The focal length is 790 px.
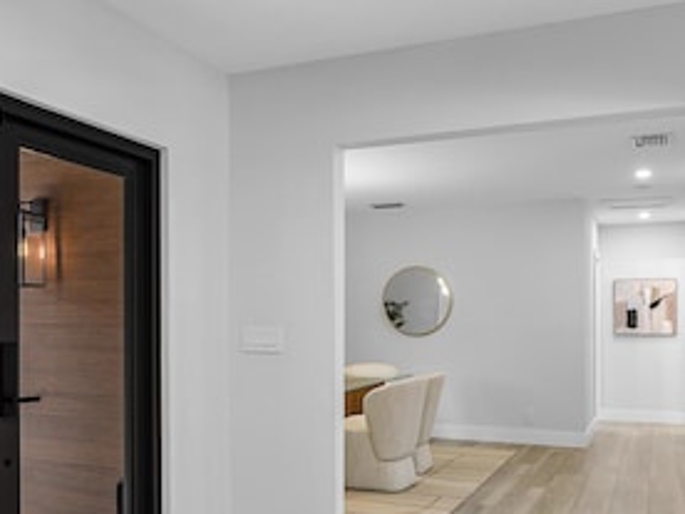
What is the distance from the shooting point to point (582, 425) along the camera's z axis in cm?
823

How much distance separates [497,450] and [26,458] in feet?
19.6

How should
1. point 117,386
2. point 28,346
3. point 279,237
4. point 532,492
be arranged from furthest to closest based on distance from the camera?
point 532,492, point 279,237, point 117,386, point 28,346

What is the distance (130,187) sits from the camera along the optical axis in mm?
3441

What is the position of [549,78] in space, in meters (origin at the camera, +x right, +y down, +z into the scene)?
(0.86, -0.75, 3.56)

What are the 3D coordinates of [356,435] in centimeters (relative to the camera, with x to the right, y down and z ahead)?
(9, 135, 587)

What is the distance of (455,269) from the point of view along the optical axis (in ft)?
29.4

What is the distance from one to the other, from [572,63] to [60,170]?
2172 mm

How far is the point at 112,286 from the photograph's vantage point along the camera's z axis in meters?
3.29

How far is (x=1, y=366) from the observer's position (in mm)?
2602

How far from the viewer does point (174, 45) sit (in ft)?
12.0

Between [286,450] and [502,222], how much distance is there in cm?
554

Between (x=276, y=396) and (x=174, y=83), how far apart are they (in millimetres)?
1572

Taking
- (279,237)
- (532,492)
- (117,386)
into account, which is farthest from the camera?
(532,492)

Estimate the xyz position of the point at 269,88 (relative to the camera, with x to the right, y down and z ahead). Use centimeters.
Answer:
(-38, -84, 404)

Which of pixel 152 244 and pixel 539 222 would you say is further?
pixel 539 222

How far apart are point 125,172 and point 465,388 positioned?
6114mm

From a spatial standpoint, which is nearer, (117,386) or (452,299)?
(117,386)

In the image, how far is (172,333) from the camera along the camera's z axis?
3.53 m

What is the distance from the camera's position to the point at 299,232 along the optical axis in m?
3.89

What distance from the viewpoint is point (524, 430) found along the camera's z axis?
27.7 ft

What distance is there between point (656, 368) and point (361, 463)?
557 cm

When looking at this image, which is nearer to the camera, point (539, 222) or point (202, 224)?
point (202, 224)
